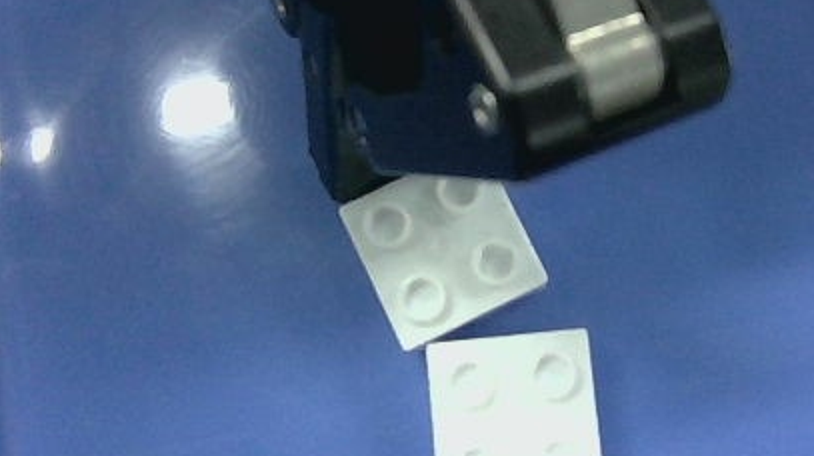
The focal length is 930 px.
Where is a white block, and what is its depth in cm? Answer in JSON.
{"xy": [513, 397], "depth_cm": 17.8}
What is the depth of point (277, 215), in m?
0.204
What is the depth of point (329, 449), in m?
0.195
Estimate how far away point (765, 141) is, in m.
0.207
